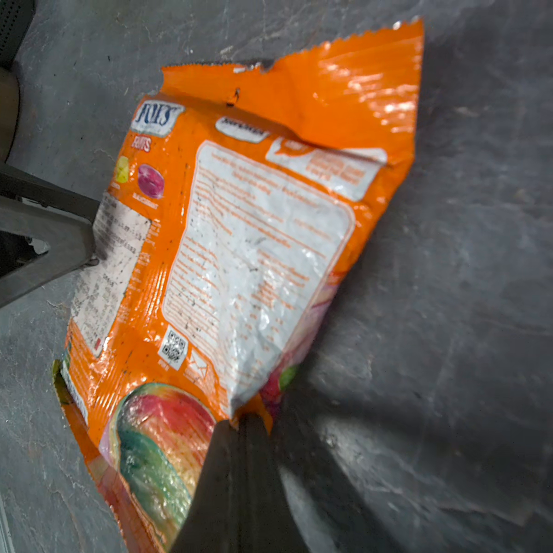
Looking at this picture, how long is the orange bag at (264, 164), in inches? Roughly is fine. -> 7 in.
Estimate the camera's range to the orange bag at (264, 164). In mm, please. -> 89 mm.
